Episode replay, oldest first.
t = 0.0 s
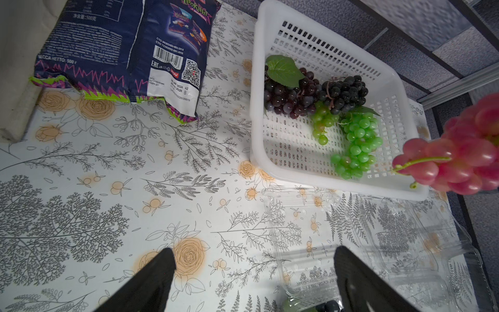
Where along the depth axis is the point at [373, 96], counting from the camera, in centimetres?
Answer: 41.2cm
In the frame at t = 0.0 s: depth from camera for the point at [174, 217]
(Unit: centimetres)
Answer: 23.3cm
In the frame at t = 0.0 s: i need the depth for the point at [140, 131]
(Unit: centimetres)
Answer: 24.3cm
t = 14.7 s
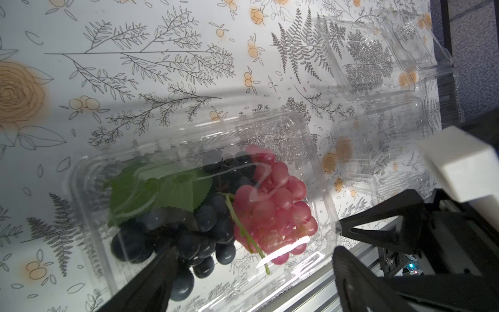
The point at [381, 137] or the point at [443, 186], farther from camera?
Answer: the point at [381, 137]
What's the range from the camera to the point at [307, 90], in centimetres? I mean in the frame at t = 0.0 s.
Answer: 33.1cm
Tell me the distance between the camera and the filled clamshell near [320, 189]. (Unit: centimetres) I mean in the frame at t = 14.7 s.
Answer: 26.4cm
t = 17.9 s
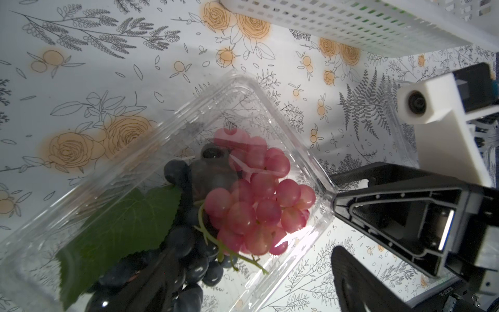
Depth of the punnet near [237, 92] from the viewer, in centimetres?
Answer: 18.9cm
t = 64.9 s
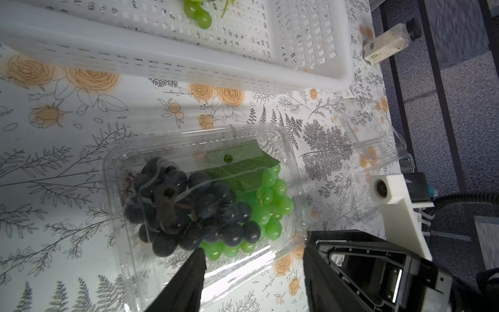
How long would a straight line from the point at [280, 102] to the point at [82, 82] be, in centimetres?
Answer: 24.6cm
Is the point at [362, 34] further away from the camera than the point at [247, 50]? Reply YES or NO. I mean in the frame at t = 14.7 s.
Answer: YES
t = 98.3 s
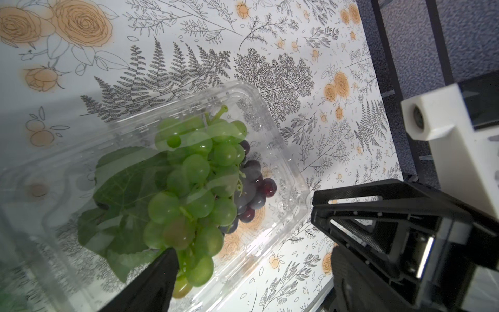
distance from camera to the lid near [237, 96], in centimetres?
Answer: 22.1cm
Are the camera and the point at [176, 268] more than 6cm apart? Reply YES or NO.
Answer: YES
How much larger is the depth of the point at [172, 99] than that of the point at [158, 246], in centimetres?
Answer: 7.5cm
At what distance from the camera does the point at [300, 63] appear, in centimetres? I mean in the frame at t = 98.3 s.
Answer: 28.2cm
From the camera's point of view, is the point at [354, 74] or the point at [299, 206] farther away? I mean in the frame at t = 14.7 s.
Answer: the point at [354, 74]
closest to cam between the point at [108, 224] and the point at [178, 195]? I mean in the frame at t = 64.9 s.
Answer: the point at [178, 195]
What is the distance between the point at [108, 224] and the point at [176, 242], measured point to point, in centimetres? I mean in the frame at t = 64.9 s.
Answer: 8.2cm
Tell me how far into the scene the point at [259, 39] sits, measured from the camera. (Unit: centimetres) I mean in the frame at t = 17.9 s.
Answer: 19.8cm
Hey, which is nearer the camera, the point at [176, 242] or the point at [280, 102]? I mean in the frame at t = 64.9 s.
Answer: the point at [176, 242]
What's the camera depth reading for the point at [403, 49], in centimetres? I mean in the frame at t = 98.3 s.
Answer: 39.9cm
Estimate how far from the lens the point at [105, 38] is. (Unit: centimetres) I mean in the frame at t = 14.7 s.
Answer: 15.2cm
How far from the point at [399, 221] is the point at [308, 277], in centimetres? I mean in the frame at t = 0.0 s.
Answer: 29.6cm
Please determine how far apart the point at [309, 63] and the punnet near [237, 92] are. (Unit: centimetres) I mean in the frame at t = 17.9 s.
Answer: 10.5cm
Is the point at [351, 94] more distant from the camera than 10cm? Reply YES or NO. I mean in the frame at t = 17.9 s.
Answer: YES
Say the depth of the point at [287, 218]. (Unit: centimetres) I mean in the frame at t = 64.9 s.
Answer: 26.6cm
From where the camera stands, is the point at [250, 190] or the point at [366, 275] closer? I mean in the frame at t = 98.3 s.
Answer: the point at [366, 275]
